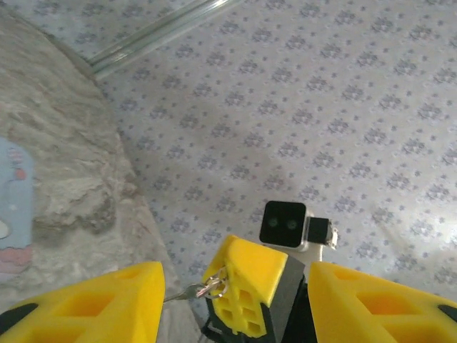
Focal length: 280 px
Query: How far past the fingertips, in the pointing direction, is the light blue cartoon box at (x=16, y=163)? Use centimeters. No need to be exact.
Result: Approximately 17 cm
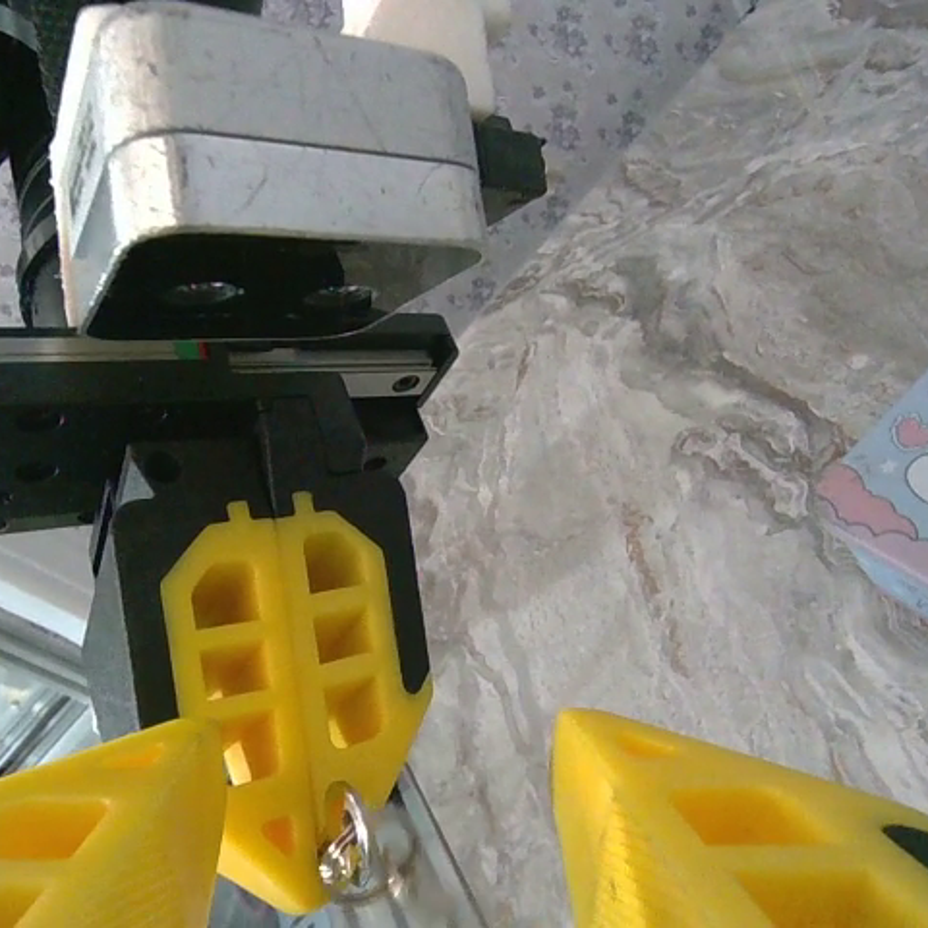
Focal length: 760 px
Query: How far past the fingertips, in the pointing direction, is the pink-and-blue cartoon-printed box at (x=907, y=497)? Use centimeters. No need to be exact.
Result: Approximately 19 cm
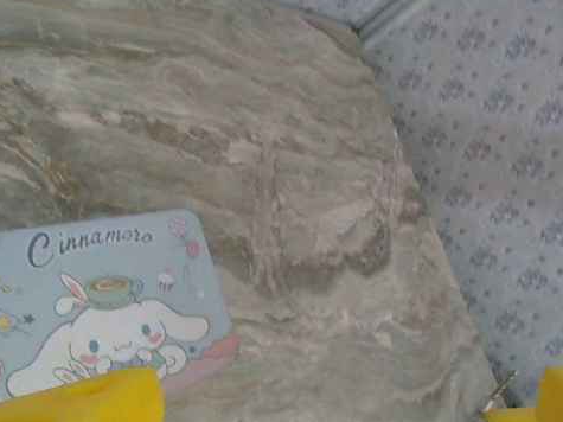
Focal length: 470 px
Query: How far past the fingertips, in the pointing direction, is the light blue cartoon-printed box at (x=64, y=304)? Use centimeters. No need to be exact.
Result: Approximately 17 cm
